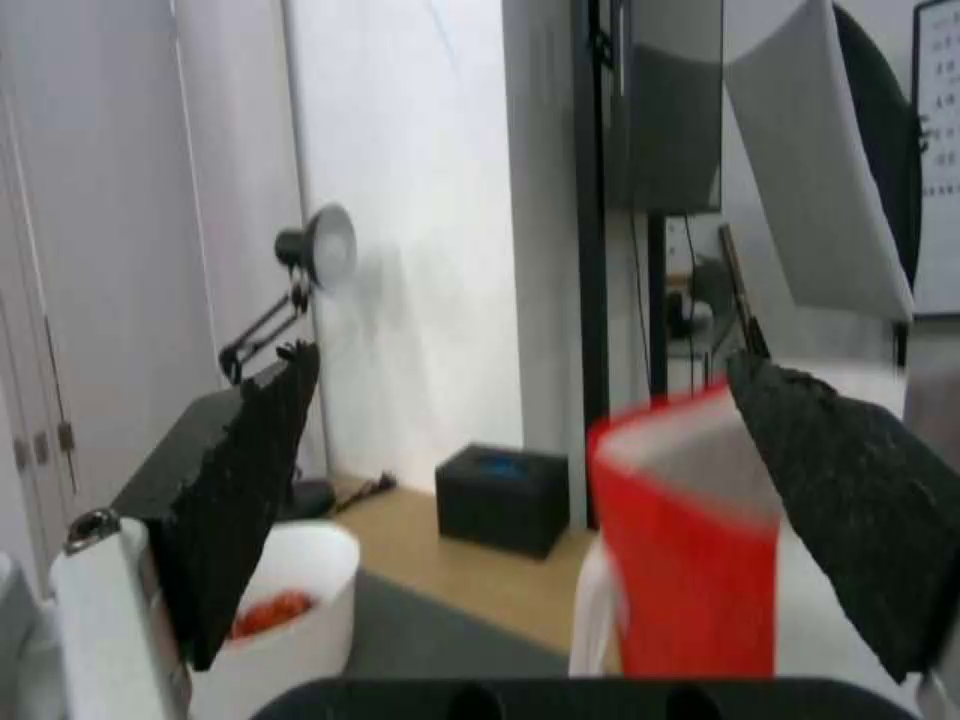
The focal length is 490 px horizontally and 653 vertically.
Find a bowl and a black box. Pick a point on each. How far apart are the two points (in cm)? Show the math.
Bowl: at (311, 558), depth: about 70.2 cm
Black box: at (504, 498), depth: about 78.8 cm
Difference in the image plane: about 28.6 cm
Depth difference = 78.8 - 70.2 = 8.6 cm
Straight-line distance = sqrt(difference in the image plane^2 + depth difference^2) = sqrt(28.6^2 + 8.6^2) = 29.9 cm
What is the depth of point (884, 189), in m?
1.380
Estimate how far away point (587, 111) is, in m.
0.847
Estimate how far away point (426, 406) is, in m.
1.018
